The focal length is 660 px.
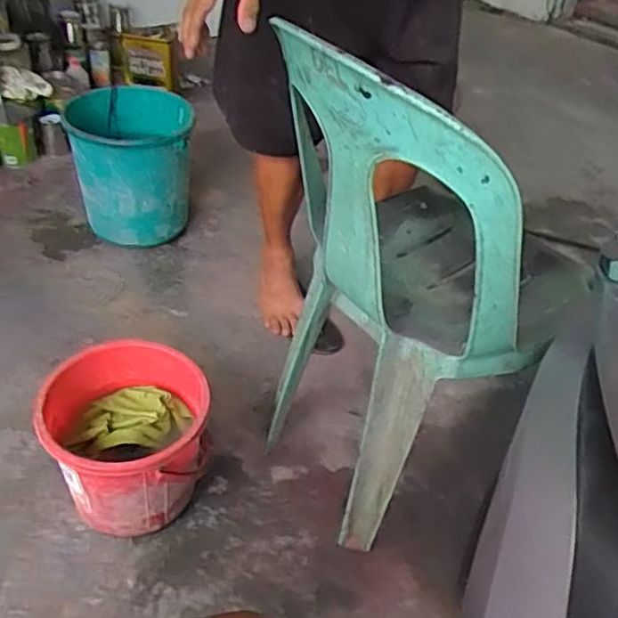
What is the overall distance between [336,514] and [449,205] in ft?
1.808

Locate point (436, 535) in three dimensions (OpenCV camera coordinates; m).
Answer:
(0.211, 0.374, 1.092)

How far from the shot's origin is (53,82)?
2040 mm

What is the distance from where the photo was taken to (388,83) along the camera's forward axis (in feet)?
1.896

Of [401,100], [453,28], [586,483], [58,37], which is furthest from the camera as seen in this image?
[58,37]

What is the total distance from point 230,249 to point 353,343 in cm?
45.6

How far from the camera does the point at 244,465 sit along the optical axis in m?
1.173

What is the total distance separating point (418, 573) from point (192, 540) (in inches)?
14.19

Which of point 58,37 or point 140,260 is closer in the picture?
point 140,260

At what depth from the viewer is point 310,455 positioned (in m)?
1.195

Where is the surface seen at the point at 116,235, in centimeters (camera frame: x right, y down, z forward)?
(-47.6, -18.1, 163.2)

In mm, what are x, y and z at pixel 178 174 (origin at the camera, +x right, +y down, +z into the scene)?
(-296, -304, 1499)

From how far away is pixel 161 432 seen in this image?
3.387 feet

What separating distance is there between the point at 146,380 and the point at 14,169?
1.108m

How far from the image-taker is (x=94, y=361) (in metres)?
1.053

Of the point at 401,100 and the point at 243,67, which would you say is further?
the point at 243,67

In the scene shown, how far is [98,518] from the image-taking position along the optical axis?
1.002m

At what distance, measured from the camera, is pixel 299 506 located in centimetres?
112.2

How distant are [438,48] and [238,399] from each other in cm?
74.1

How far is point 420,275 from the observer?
100.1 centimetres

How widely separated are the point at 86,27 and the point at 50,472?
180.4cm

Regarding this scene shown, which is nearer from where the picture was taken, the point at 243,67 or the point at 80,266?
the point at 243,67

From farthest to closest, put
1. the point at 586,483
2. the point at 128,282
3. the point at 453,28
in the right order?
the point at 128,282 > the point at 453,28 > the point at 586,483
